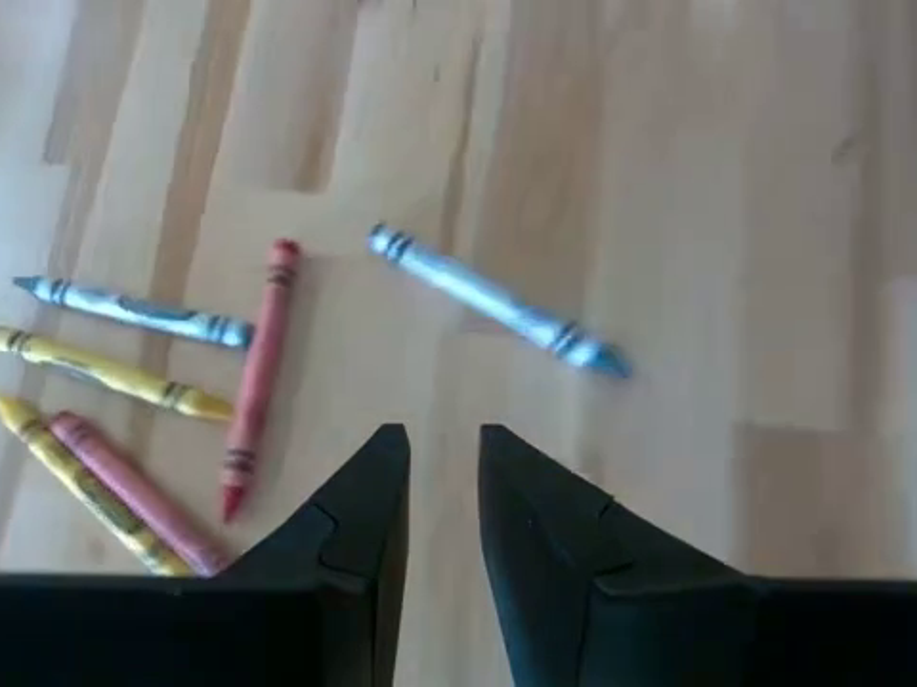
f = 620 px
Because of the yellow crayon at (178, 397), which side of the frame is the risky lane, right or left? left
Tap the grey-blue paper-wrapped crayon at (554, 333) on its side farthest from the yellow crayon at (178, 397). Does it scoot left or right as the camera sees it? left
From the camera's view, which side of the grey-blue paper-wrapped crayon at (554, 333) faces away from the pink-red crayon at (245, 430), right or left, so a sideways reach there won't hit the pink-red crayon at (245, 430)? right
